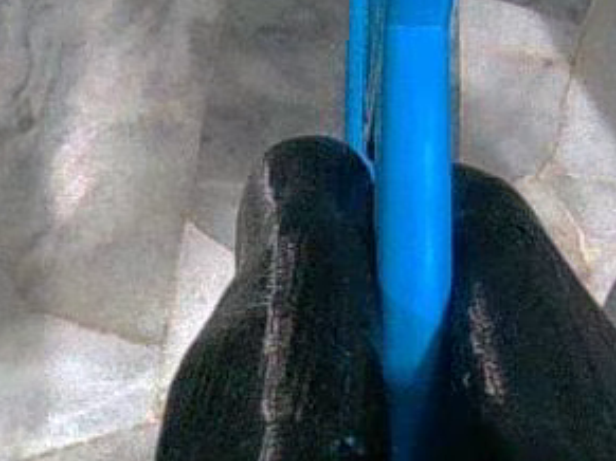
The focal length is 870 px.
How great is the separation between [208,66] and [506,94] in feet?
1.183

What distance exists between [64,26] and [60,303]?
395 mm

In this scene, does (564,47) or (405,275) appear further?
(564,47)

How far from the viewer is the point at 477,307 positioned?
6.7 centimetres

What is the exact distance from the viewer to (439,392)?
0.068 m

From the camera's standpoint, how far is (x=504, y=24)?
39.88 inches

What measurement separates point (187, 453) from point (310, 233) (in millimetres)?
21

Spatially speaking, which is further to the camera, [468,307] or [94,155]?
[94,155]

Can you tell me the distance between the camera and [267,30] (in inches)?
41.84

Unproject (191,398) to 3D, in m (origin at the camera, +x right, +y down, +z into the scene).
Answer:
(-0.008, 0.012, 0.064)

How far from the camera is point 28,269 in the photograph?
94.2 cm

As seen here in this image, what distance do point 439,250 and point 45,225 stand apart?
94.6 centimetres

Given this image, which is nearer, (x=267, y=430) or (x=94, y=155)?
(x=267, y=430)

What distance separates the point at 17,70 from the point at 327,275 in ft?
3.599

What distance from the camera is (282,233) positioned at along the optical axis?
2.91 inches

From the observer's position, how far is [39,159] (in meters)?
1.011

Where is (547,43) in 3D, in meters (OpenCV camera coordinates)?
(0.281, -0.220, 0.991)

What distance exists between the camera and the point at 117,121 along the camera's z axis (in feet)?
3.354

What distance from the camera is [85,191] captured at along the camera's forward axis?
980 mm

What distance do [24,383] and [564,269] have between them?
0.878m

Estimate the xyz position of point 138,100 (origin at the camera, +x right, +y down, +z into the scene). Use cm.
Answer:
(-20.4, -15.8, 103.5)
